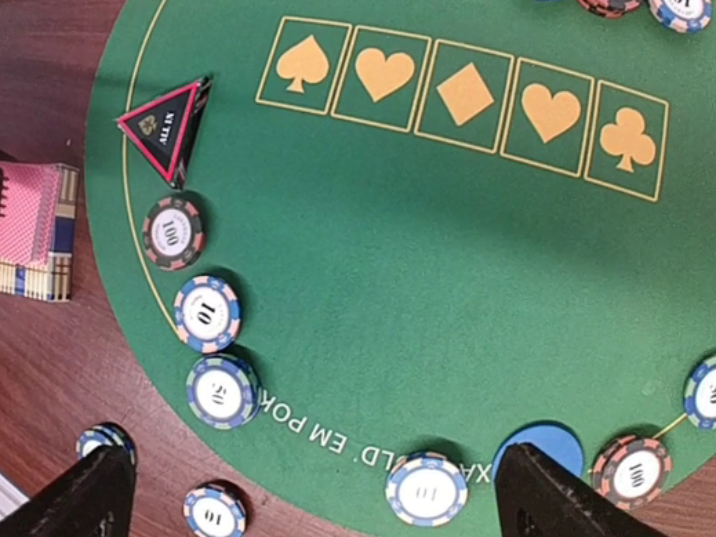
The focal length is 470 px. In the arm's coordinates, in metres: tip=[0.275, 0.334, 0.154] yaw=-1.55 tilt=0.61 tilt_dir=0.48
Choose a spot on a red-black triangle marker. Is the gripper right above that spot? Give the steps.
Red-black triangle marker: pixel (160, 129)
Spot straight below the gripper: (397, 370)
Gap right in the picture ≈ -0.128 m
Gap up in the picture ≈ 0.136 m
Picture right, in the arm's axes = (cos(yaw), sin(yaw)) = (cos(-1.55), sin(-1.55)) = (0.021, -1.000)
Picture up, in the arm's axes = (-sin(yaw), cos(yaw)) = (1.000, 0.021)
Move = gap right * picture right + gap up * picture up = -0.128 * (0.021, -1.000) + 0.136 * (1.000, 0.021) = (0.133, 0.131) m
New position = tip + move = (0.275, 0.334) + (0.133, 0.131) = (0.408, 0.465) m
Length of the move = sqrt(0.133^2 + 0.131^2) = 0.187 m
Lined up (within 0.02 m)? 0.187 >= 0.02, so no
